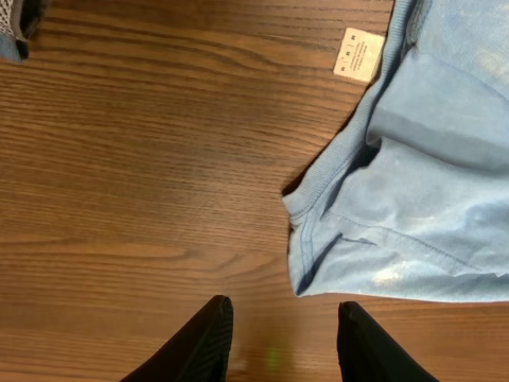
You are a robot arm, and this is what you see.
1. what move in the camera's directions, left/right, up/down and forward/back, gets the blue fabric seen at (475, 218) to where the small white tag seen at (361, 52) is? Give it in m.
left 0.102 metres, up 0.100 metres and back 0.065 metres
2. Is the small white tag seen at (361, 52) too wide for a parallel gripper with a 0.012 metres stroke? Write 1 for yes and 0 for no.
1
